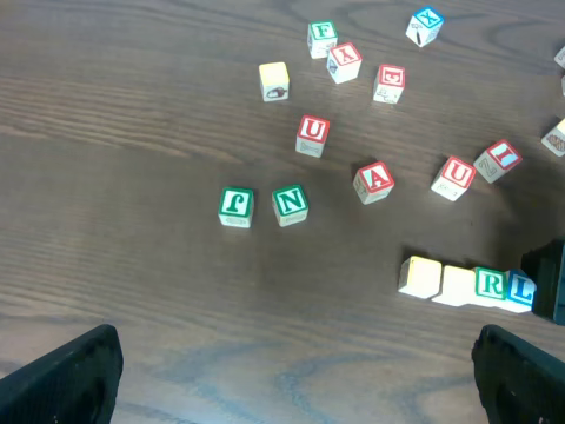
Query: What distance separates the spot at pixel [406, 206] from the camera? (in cm) Leave out the unit.
Result: 41.0
Query: dist the spot at pixel [469, 137] to the spot at pixel [184, 259]? (in cm) Leave out the unit.
Result: 35.2
Query: The spot at pixel [85, 110] vs the spot at pixel [184, 259], which is nearer the lens?
Result: spot at pixel [184, 259]
Query: What is the distance between the camera and the spot at pixel [469, 137]? (in cm) Leave out the unit.
Result: 44.5
Query: Does the spot at pixel [106, 236] fall at a range of less than 90 cm from the camera?
Result: yes
Query: Give the depth of the spot at pixel [123, 282] relative to the camera. (in cm) Leave out the unit.
Result: 37.5
